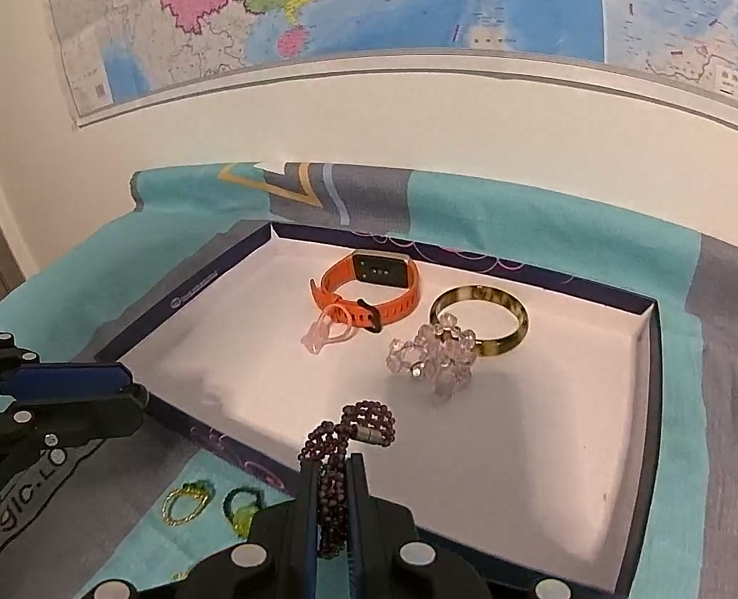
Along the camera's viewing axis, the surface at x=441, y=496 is 18 cm out.
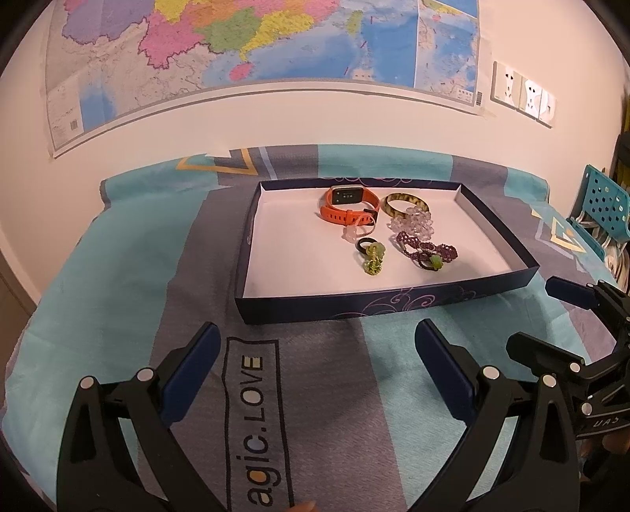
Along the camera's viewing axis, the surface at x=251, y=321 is 17 cm out.
